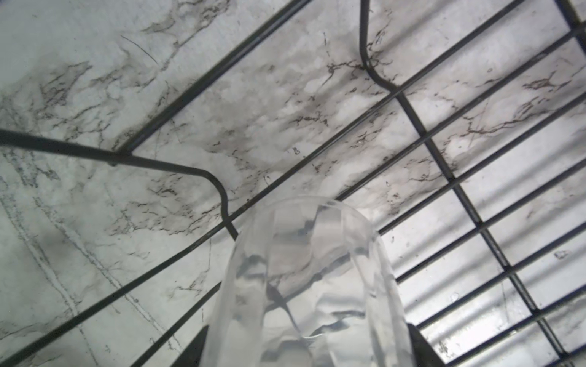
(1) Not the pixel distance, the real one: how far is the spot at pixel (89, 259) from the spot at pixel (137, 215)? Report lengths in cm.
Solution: Best guess: 4.6 centimetres.
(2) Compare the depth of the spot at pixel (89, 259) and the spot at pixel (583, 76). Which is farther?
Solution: The spot at pixel (89, 259) is further away.
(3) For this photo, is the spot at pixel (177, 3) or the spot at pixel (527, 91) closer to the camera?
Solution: The spot at pixel (527, 91) is closer.
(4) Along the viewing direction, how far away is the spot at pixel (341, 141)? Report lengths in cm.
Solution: 15.3 centimetres from the camera.
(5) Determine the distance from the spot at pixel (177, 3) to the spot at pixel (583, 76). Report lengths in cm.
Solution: Just about 23.5 centimetres.
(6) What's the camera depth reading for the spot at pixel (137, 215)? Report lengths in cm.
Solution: The spot at pixel (137, 215) sits about 17.1 centimetres away.
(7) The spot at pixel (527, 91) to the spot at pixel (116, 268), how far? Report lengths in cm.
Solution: Around 27.2 centimetres.
